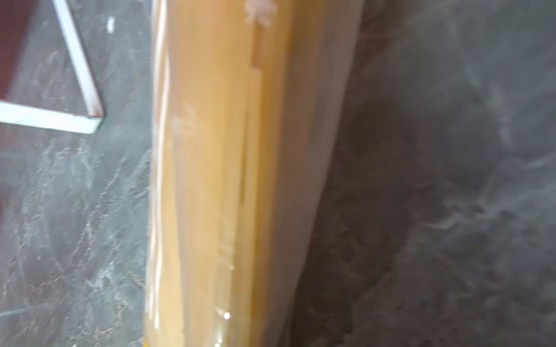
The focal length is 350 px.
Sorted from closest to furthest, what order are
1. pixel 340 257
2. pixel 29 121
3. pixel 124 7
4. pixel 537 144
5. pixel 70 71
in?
pixel 537 144, pixel 340 257, pixel 29 121, pixel 124 7, pixel 70 71

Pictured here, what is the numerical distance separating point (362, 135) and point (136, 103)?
0.111 m

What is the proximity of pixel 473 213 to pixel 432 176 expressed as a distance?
0.011 m

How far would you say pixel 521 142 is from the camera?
0.080 meters

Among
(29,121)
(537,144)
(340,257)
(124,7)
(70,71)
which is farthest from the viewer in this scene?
(70,71)

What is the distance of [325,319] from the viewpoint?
0.100 meters

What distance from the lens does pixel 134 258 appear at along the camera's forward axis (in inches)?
6.18

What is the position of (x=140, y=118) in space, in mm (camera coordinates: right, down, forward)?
(-66, -24, 158)

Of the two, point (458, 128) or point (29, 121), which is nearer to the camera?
point (458, 128)

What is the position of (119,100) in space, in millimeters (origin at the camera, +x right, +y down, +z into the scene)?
(-81, -35, 170)

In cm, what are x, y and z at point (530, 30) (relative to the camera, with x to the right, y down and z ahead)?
(4.8, -2.5, 8.1)

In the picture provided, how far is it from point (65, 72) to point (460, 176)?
0.223 metres

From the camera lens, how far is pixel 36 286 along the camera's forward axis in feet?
0.763

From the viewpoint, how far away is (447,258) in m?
0.085

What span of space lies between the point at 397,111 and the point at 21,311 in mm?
318

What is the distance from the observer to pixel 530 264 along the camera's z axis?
7.8cm

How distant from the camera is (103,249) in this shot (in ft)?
0.573

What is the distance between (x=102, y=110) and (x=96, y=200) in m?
0.047

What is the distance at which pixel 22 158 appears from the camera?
0.843 feet

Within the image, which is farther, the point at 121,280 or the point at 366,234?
the point at 121,280

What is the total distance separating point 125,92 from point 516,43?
149 millimetres

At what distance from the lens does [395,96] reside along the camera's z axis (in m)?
0.094

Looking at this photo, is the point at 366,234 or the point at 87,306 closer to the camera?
the point at 366,234
